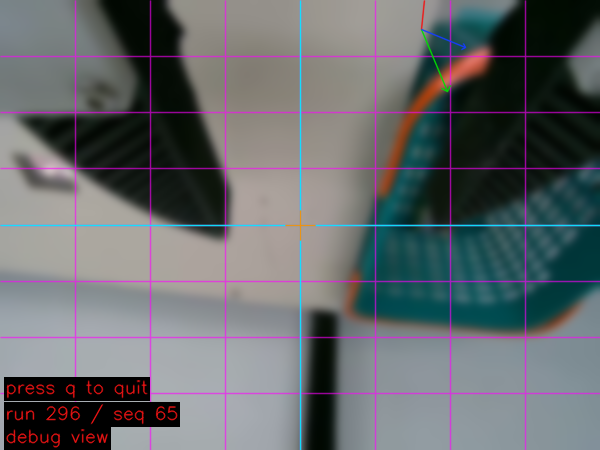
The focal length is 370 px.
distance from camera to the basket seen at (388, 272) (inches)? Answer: 22.6 inches
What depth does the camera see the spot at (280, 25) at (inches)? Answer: 12.0 inches
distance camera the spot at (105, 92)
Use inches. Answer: 2.6 inches
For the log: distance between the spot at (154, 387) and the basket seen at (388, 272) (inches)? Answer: 15.9 inches
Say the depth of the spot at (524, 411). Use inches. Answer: 23.3 inches
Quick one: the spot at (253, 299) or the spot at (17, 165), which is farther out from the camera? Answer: the spot at (253, 299)
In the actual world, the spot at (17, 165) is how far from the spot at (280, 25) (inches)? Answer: 14.2 inches
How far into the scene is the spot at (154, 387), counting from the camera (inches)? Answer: 22.0 inches
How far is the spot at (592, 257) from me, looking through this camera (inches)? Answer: 15.9 inches
